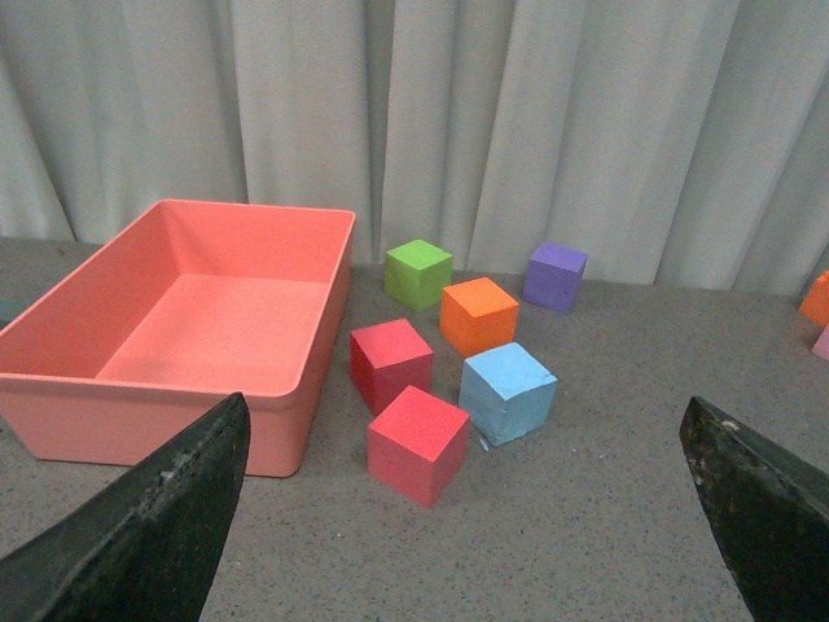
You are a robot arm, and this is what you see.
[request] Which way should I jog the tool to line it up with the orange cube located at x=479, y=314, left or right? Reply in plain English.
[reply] To line up with the orange cube located at x=479, y=314, the gripper must shift right.
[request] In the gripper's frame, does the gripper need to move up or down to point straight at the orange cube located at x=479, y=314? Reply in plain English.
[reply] To aim directly at the orange cube located at x=479, y=314, the end effector must shift, in its own frame, down.
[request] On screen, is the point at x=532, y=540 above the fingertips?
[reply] No.
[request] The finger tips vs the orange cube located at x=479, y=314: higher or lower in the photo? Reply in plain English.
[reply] In the photo, the finger tips appear lower than the orange cube located at x=479, y=314.
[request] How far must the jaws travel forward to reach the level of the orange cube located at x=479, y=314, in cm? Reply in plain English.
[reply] Along where the gripper points, the separation between its tips and the orange cube located at x=479, y=314 is 38.4 cm.
